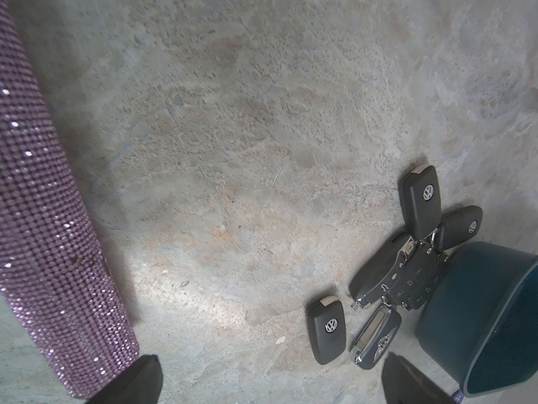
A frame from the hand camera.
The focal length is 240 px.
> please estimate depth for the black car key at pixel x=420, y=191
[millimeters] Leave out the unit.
201
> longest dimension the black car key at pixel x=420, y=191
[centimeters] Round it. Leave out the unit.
6
